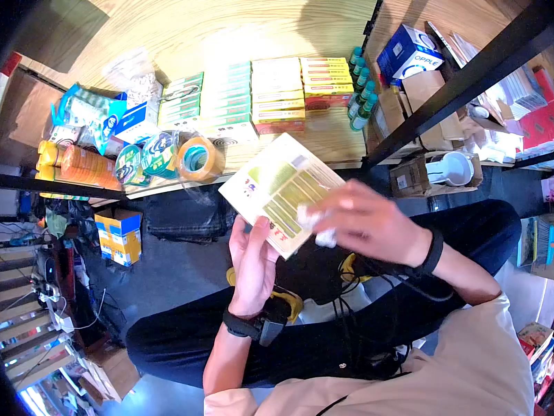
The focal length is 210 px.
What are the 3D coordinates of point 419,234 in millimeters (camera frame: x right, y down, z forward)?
(187, 34, 235)

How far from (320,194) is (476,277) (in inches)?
11.46

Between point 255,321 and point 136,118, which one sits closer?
point 255,321

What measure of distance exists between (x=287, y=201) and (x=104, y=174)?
77.6 centimetres

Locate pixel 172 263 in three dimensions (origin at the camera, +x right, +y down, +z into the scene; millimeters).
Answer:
(-426, 216, 766)

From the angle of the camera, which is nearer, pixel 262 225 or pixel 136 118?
pixel 262 225

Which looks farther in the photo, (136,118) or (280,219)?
(136,118)

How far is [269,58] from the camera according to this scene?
1.644 ft

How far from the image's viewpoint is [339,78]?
48.4cm

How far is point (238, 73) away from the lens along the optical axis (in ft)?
1.663

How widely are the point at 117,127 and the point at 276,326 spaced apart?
2.190 ft

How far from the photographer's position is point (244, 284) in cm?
27.8

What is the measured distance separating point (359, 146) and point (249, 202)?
464 mm

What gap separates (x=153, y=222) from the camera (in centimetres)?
76.3

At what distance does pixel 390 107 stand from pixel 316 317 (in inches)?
25.48

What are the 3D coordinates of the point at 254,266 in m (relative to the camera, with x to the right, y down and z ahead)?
(-0.031, 0.077, 0.277)

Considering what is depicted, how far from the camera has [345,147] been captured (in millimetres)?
609

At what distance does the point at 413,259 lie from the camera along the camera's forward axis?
0.231 metres

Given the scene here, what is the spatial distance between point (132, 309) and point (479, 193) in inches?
67.36

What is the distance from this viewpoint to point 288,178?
0.301 m

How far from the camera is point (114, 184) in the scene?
2.188 feet
